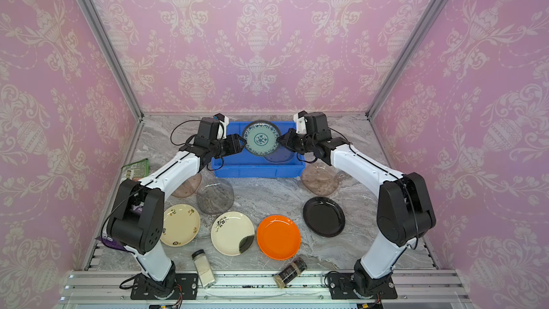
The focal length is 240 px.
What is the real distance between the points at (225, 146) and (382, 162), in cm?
71.7
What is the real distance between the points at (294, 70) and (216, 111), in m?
0.445
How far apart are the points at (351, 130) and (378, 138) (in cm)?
15.5
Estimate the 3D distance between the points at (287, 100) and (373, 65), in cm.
40.2
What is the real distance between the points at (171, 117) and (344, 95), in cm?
86.6
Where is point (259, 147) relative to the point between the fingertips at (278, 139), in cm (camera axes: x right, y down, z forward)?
-7.1, 2.7, -0.5
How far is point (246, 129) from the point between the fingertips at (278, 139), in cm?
12.8
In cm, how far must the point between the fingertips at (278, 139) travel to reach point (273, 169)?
13.4
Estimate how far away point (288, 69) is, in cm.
106.8
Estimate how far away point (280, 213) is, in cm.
91.2
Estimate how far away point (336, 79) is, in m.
1.113
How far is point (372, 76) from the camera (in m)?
1.100
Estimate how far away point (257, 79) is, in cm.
111.0
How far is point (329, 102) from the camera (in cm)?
122.6
